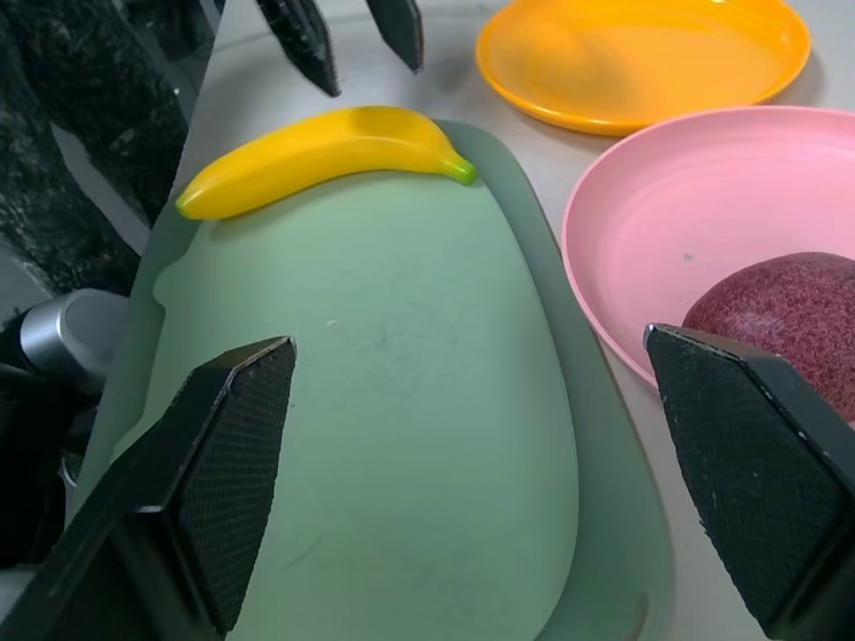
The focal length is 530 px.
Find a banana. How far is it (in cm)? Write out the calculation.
Pixel: (337, 143)
Endpoints: (197, 175), (448, 140)
Size in the image = √((448 − 197)² + (175 − 140)²) = 253 px
True size ≈ 13.8 cm
Depth = focal length × true size ÷ size in the image = 530 × 13.8 ÷ 253 = 28.9 cm
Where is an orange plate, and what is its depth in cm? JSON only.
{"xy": [612, 67], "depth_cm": 35.4}
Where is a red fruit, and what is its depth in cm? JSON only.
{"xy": [788, 306], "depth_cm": 16.5}
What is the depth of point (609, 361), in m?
0.211
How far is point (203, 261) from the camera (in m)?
0.279
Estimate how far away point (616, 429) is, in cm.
19.1
